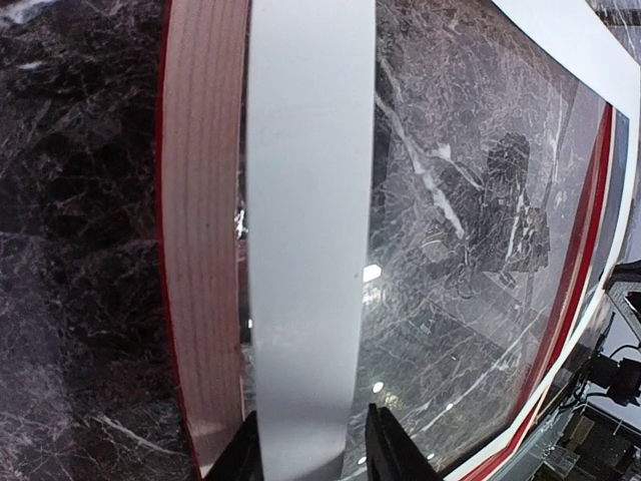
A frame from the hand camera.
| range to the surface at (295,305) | 3.0 inches |
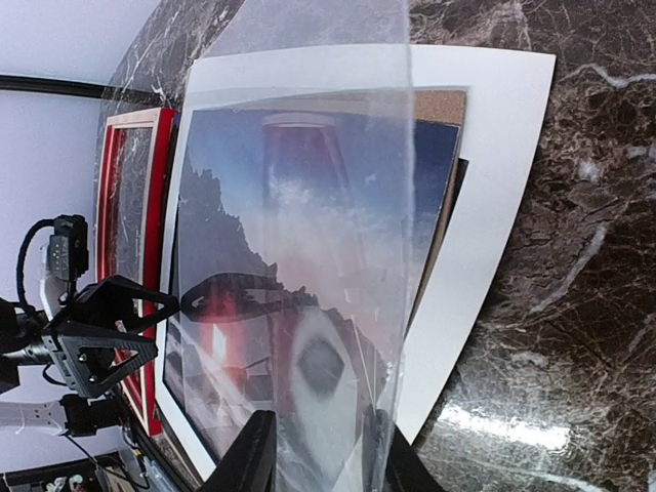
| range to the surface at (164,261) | 13.7 inches |
